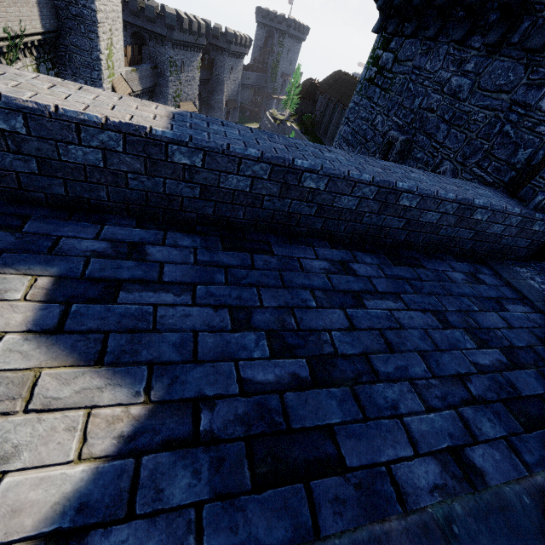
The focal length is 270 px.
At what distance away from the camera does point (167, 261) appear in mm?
2797

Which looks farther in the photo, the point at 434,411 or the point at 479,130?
the point at 479,130

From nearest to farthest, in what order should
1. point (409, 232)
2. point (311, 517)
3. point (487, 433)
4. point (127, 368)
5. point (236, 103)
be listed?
point (311, 517), point (127, 368), point (487, 433), point (409, 232), point (236, 103)

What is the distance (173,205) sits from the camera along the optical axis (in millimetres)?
3164

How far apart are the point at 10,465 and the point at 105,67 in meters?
29.6

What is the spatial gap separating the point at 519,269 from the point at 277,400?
5.77 metres

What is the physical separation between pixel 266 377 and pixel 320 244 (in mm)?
2242

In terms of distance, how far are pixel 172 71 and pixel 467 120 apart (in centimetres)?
4978

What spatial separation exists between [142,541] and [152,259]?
83.1 inches

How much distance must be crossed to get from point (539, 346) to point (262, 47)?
96108mm

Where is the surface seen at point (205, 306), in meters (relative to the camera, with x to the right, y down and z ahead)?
(-0.61, 0.31, 2.49)

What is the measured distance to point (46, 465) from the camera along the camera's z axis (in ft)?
4.66

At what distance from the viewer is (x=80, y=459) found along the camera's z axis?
149 centimetres

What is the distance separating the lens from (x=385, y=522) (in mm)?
759

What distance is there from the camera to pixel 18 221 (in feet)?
8.66

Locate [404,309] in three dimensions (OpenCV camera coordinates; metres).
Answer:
(1.62, 0.45, 3.32)

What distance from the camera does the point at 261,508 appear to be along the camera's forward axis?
152 cm

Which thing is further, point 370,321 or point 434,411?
point 370,321

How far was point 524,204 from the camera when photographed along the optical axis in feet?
15.8

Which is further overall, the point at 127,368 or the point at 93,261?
the point at 93,261

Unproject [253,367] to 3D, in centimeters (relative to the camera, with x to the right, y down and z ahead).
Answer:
(-15, 75, 217)

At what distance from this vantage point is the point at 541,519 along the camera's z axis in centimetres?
87

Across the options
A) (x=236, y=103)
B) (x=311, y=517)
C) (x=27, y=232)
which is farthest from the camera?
(x=236, y=103)
